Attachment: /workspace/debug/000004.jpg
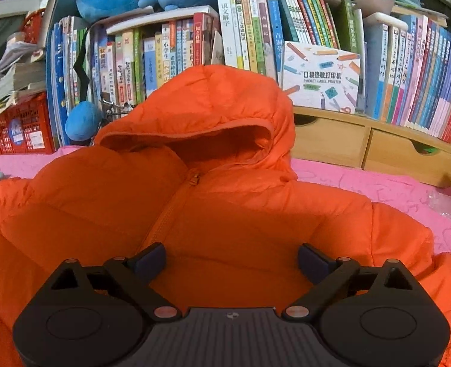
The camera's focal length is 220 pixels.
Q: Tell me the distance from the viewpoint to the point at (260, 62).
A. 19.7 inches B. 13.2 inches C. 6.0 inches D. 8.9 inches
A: B. 13.2 inches
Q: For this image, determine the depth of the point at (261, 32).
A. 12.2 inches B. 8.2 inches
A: A. 12.2 inches
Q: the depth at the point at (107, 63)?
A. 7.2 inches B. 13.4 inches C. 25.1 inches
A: B. 13.4 inches
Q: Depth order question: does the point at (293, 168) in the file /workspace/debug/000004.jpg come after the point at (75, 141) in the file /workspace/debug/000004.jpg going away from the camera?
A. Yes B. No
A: B. No
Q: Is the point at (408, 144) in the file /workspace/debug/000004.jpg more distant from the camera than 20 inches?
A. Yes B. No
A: B. No
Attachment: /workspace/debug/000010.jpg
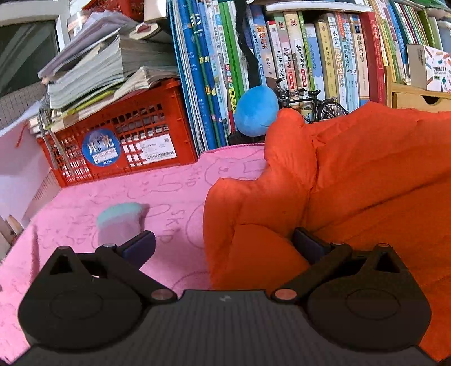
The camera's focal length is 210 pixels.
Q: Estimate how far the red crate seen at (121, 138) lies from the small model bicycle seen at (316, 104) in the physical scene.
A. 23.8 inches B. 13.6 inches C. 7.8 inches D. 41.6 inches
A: B. 13.6 inches
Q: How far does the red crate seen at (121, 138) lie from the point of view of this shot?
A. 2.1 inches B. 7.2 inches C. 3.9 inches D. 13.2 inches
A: D. 13.2 inches
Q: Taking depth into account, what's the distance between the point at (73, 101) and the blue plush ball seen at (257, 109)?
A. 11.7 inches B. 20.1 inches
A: A. 11.7 inches
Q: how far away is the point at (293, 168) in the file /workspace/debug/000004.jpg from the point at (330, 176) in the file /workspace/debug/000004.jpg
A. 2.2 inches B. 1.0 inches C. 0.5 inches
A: A. 2.2 inches
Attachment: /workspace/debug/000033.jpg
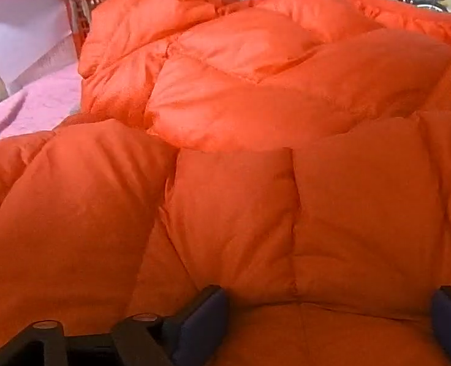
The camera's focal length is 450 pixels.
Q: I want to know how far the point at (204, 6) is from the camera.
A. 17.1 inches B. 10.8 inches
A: B. 10.8 inches
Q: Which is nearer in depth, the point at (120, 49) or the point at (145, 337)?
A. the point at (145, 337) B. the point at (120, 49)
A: A. the point at (145, 337)
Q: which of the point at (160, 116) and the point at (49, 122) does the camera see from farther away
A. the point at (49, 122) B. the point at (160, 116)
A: A. the point at (49, 122)
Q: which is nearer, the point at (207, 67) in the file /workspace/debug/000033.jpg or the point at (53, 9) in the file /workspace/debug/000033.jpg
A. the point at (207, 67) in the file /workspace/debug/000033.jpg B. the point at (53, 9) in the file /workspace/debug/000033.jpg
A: A. the point at (207, 67) in the file /workspace/debug/000033.jpg
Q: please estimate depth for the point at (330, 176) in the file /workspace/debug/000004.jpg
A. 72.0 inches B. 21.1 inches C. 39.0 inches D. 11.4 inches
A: D. 11.4 inches
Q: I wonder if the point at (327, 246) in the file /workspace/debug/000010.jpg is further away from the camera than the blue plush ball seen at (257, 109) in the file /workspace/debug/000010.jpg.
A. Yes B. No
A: B. No
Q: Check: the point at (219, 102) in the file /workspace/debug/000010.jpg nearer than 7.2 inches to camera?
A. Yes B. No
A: B. No
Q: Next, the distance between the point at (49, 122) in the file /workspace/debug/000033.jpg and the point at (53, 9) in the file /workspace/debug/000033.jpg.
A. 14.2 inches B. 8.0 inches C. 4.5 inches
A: A. 14.2 inches
